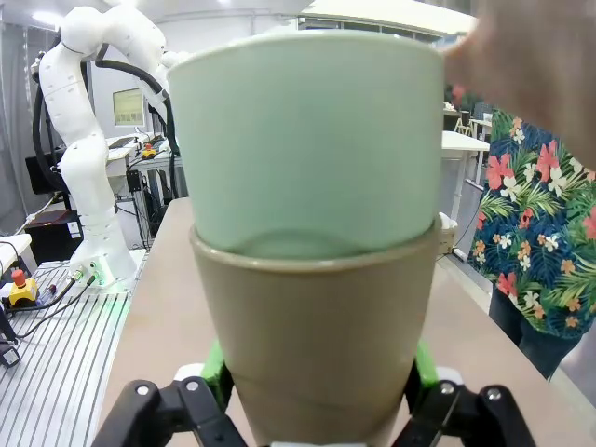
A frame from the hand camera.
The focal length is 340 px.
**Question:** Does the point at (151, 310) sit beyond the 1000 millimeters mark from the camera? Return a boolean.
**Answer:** False

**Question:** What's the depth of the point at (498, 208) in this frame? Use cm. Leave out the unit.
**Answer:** 62.8

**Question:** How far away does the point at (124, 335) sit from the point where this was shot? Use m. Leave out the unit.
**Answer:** 0.473

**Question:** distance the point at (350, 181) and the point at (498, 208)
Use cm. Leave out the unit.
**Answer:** 70.2

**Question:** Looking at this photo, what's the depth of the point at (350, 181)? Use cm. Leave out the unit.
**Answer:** 6.6

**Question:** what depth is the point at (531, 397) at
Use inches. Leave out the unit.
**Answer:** 13.1

